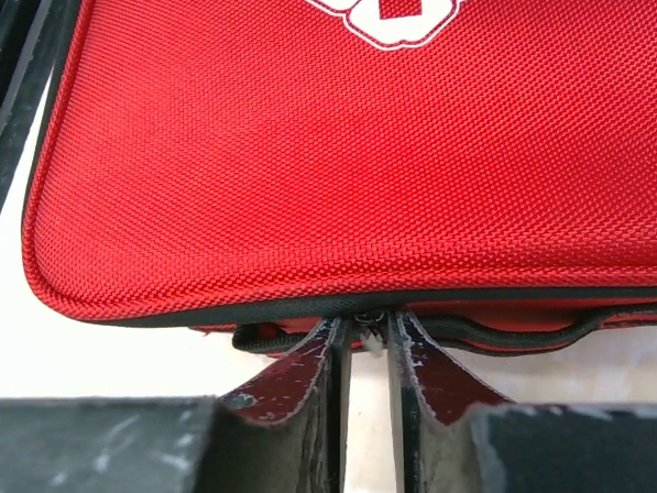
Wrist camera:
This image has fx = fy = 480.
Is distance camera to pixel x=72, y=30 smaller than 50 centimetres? yes
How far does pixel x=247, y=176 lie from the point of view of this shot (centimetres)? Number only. 14.1
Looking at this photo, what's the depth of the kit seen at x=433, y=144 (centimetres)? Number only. 12.9
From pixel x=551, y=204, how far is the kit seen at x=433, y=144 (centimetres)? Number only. 3.6
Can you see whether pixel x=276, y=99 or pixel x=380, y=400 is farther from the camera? pixel x=380, y=400
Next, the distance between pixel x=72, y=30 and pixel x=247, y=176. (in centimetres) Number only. 10.9
